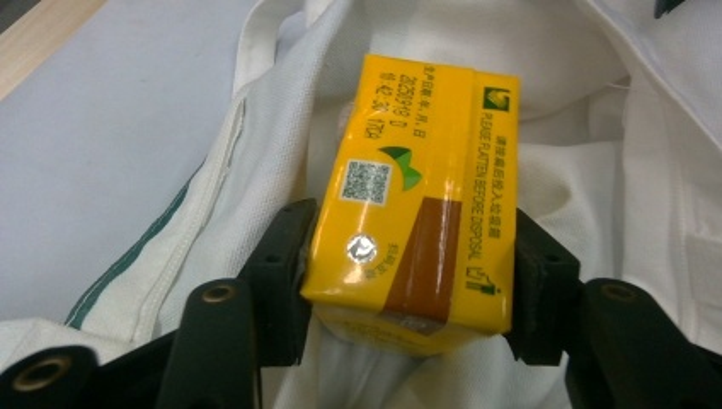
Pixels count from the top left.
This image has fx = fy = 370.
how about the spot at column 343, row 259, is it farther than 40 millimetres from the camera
yes

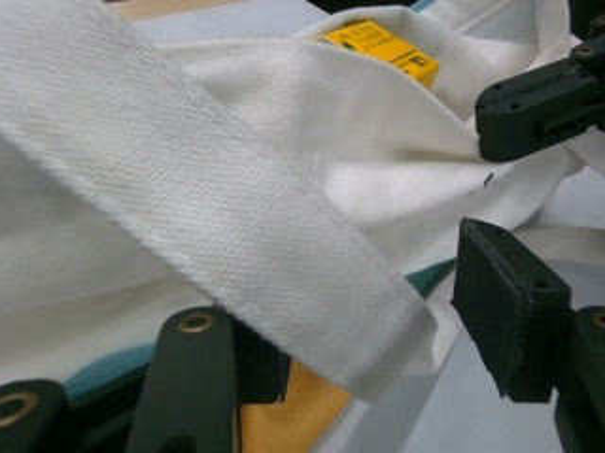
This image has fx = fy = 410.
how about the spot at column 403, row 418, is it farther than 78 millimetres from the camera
yes

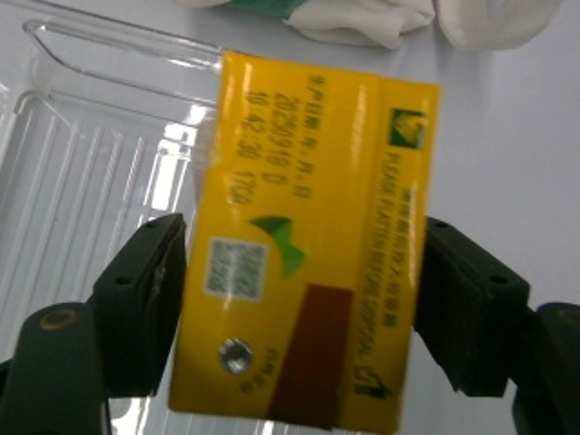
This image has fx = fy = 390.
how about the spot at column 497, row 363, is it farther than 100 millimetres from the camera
no

